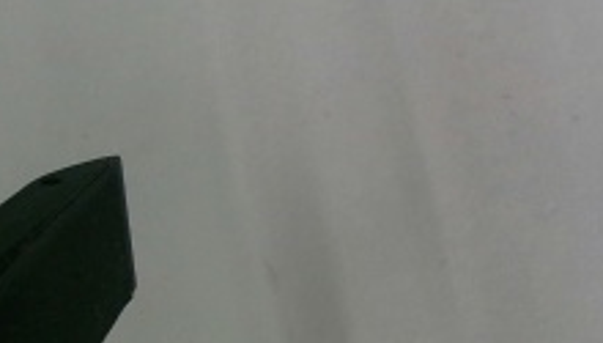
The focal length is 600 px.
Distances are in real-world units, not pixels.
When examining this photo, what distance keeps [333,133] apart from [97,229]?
112 mm

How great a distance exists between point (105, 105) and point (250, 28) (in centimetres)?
5.3

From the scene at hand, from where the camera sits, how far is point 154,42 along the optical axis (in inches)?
7.77

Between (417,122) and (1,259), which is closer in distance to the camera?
(1,259)

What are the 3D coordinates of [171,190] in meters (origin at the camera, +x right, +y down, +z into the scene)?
(-0.040, 0.006, 0.191)

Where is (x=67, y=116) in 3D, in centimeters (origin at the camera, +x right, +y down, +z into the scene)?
(-7.4, -1.8, 19.6)

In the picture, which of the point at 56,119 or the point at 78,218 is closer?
the point at 78,218

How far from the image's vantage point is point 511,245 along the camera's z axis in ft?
0.602

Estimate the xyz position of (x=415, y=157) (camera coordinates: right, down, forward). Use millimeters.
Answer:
(37, -5, 189)

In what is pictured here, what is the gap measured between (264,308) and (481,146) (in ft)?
0.278

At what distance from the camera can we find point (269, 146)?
0.191 metres

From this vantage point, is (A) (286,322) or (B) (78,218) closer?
(B) (78,218)

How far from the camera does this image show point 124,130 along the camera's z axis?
19.4 cm

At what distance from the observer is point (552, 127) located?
0.617 ft

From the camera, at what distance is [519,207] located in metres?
0.185

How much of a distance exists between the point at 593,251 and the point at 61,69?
0.180 m

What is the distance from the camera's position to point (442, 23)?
194mm

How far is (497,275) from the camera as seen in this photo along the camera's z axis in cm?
18.3

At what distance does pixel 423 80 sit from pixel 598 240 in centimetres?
7.6

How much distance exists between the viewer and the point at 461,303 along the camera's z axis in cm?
18.2

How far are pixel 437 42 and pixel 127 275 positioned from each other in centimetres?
13.4
